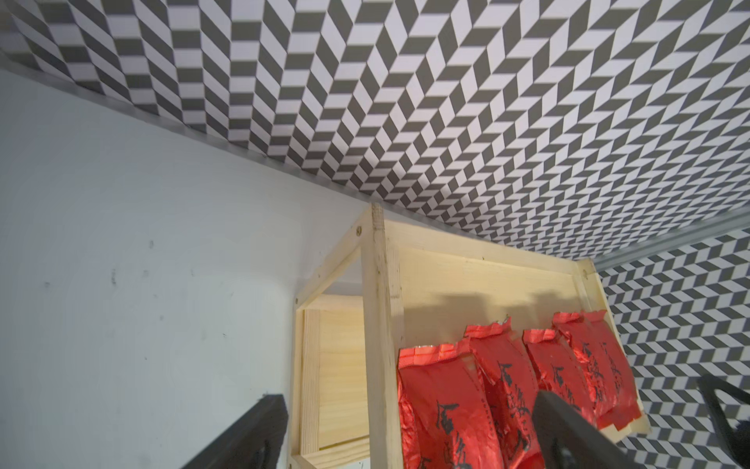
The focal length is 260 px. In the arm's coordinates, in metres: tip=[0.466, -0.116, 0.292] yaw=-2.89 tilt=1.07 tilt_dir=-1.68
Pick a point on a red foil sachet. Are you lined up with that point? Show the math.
Red foil sachet: pixel (449, 437)
Going straight down, the gripper lands at: (267, 402)
Error right in the image ~ 0.052 m
Error up in the image ~ -0.015 m
Image right, in the arm's axes = (cos(yaw), sin(yaw)) = (cos(-2.89), sin(-2.89)) = (-0.969, -0.249)
Image up, in the arm's axes = (-sin(yaw), cos(yaw)) = (0.249, -0.969)
Move = error right * image right + error up * image up = 0.052 * (-0.969, -0.249) + (-0.015) * (0.249, -0.969) = (-0.054, 0.002) m
Goal = tip + move = (0.466, -0.116) + (-0.054, 0.002) = (0.412, -0.114) m
Length of the move = sqrt((-0.054)**2 + 0.002**2) = 0.054 m
Lined up (within 0.02 m)? 0.054 >= 0.02, so no
